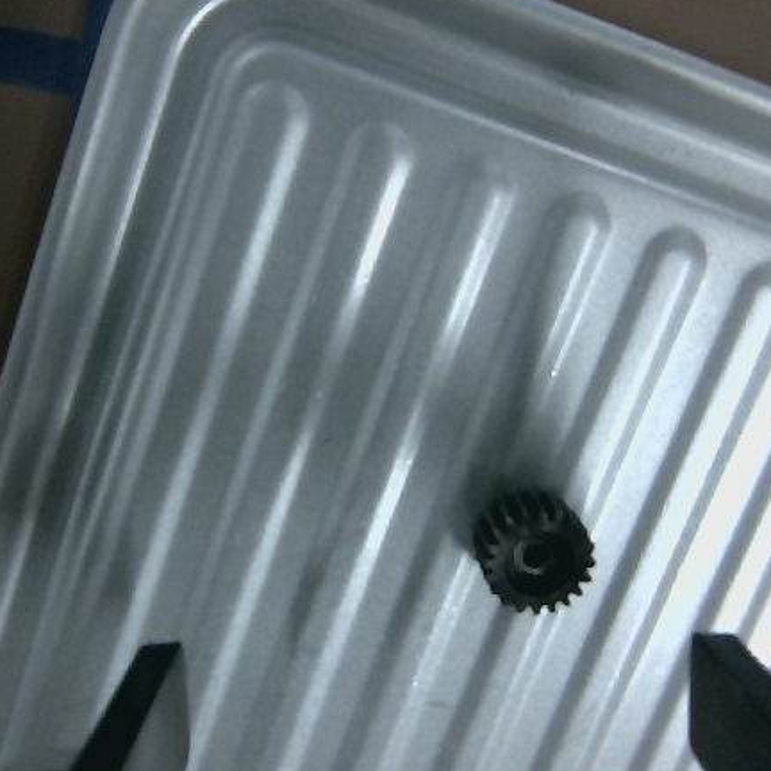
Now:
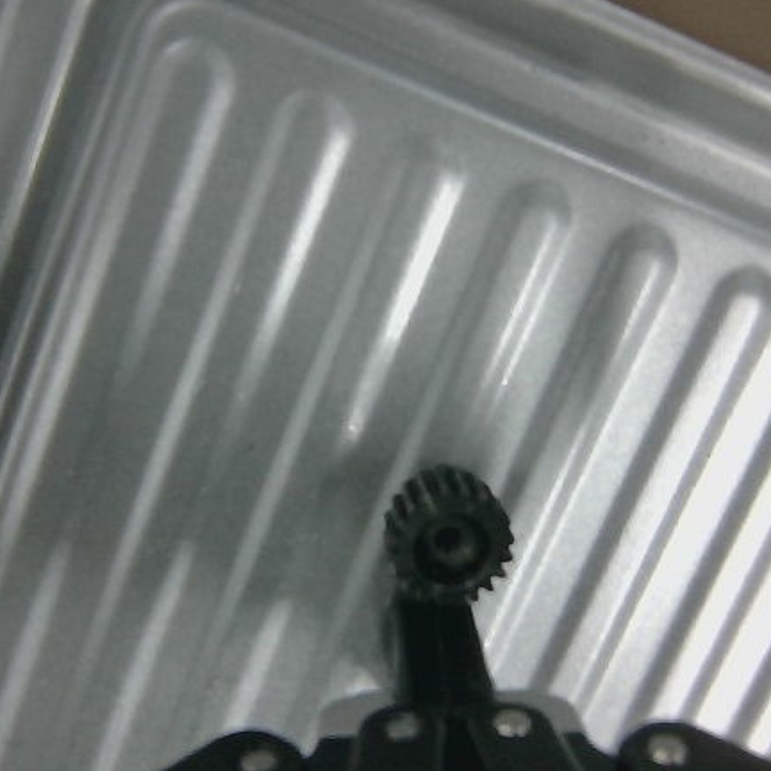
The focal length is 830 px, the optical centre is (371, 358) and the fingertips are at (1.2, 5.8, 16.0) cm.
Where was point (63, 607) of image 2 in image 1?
[163, 589]
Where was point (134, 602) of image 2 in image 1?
[226, 583]
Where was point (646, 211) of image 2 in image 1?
[677, 215]
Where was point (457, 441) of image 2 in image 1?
[513, 429]
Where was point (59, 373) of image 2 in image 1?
[158, 380]
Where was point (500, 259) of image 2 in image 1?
[547, 263]
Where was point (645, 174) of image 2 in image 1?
[674, 182]
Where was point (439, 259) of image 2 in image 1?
[493, 266]
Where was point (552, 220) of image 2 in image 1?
[593, 227]
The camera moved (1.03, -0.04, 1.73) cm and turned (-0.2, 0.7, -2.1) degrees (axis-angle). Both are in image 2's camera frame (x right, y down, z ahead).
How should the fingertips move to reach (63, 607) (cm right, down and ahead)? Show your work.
Same point in image 1: (163, 589)
Lens distortion: small
Without the rotation = (163, 589) rotated by (0.2, -0.7, 2.1) degrees = (144, 579)
Disparity in x = 144 - 63 = 81 px
Pixels from centre = 144 - 371 = -227 px
Depth = (focal length * move right - pixels from centre * move ahead) / disparity = (830 * 1.03 - (-227) * 1.73) / 81 = (854.9 - (-392.71)) / 81 = 1247.61 / 81 = 15.4 cm
Right of the camera = (x - centre x) * depth / focal length = (63 - 371) * 15.4 / 830 = -5.7 cm
Down from the camera = (y - centre y) * depth / focal length = (607 - 358) * 15.4 / 830 = 4.6 cm
From the fingertips = (right, down, depth) - fingertips = (-5.7, 4.6, 15.4) - (1.2, 5.8, 16.0) = (-6.9, -1.2, -0.6) cm
Between the fingers? no
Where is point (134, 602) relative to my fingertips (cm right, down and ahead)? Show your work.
Same point in image 1: (226, 583)
Lens distortion: small
Without the rotation = (226, 583) rotated by (0.2, -0.7, 2.1) degrees = (208, 575)
Disparity in x = 208 - 134 = 74 px
Pixels from centre = 208 - 371 = -163 px
Depth = (focal length * move right - pixels from centre * move ahead) / disparity = (830 * 1.03 - (-163) * 1.73) / 74 = (854.9 - (-281.99)) / 74 = 1136.89 / 74 = 15.4 cm
Right of the camera = (x - centre x) * depth / focal length = (134 - 371) * 15.4 / 830 = -4.4 cm
Down from the camera = (y - centre y) * depth / focal length = (602 - 358) * 15.4 / 830 = 4.5 cm
From the fingertips = (right, down, depth) - fingertips = (-4.4, 4.5, 15.4) - (1.2, 5.8, 16.0) = (-5.6, -1.3, -0.6) cm
Between the fingers? no
